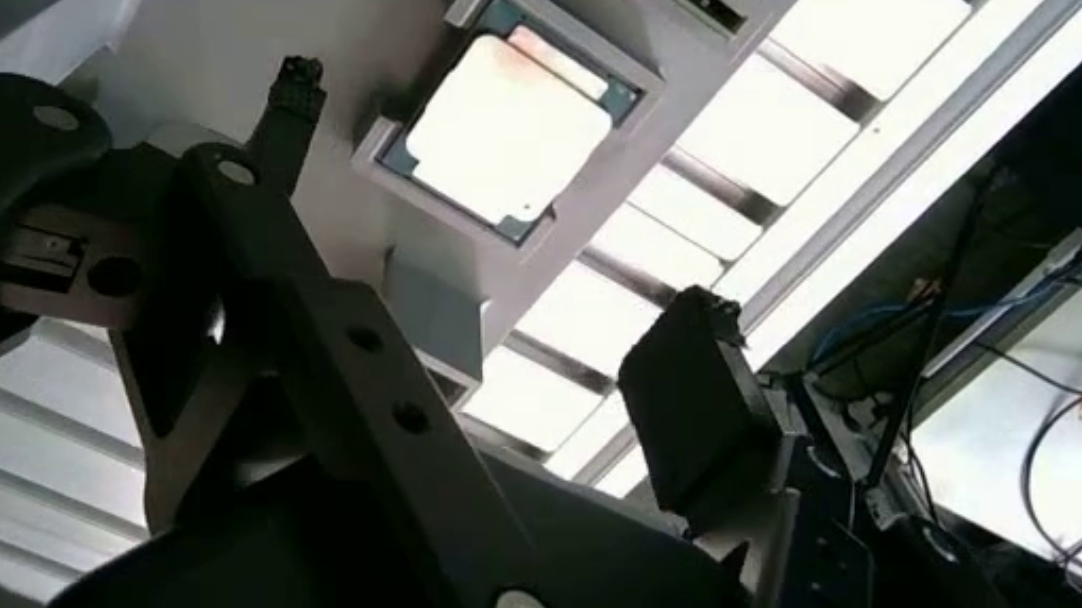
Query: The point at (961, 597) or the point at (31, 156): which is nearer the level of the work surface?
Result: The point at (31, 156)
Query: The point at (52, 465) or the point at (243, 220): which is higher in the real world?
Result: The point at (243, 220)
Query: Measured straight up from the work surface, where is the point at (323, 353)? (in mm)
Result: About 156 mm
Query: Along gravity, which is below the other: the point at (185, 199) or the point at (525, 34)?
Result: The point at (525, 34)
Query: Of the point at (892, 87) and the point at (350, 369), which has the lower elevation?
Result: The point at (892, 87)
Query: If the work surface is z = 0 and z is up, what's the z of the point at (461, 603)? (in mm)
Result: About 182 mm
